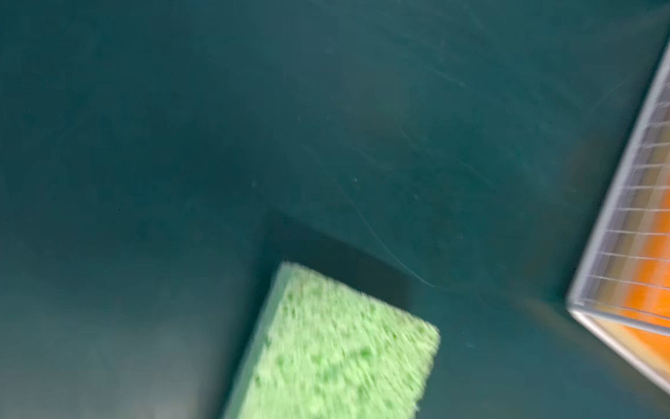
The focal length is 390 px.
nearest to cam (point (605, 224)|point (196, 356)):
point (196, 356)
camera depth of point (582, 10):
21.6 centimeters
Euclidean distance point (196, 356) to point (116, 131):
7.8 centimeters
measured depth of point (116, 131):
12.6 centimeters
point (210, 361) to point (582, 10) dist:
24.1 centimeters
